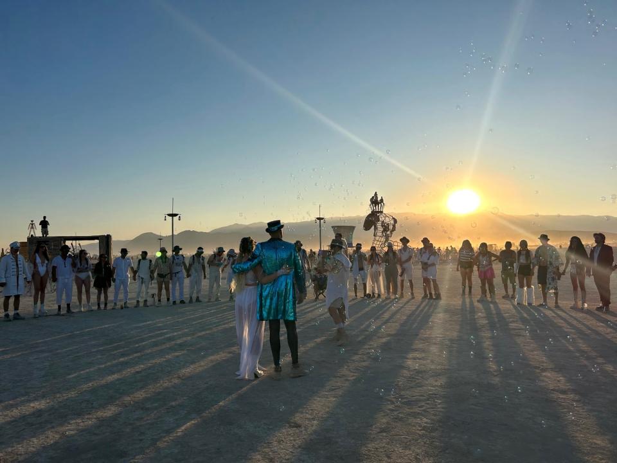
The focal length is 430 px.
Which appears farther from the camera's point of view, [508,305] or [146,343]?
[508,305]

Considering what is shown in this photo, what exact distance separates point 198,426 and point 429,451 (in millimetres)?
2062

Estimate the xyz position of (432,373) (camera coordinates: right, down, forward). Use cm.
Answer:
(163, 186, 563)

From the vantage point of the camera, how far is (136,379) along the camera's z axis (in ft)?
18.3

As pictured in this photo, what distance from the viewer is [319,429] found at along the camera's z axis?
3877 millimetres

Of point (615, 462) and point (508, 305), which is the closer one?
point (615, 462)

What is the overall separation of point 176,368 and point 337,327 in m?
3.22

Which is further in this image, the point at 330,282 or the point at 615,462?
the point at 330,282

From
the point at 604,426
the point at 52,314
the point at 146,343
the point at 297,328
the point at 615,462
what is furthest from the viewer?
the point at 52,314

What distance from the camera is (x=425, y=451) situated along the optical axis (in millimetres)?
3424

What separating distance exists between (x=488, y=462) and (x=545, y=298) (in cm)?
1100

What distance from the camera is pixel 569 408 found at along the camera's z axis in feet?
14.1

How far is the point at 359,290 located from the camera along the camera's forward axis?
61.7ft

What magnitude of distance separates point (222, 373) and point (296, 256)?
1.87 m

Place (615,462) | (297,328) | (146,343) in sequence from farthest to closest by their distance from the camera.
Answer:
(297,328)
(146,343)
(615,462)

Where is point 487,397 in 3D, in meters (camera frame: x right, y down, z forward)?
(1.95, 1.80, 4.67)

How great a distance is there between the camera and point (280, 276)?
5.58m

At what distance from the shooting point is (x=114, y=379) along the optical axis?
5.57m

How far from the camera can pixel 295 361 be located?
18.6ft

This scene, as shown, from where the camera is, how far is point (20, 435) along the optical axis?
3.86 metres

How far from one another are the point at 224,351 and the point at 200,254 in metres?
7.92

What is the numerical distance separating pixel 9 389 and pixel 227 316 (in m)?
6.24

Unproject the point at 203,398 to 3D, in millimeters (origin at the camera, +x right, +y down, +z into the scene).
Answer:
(-1170, 1857, 4777)
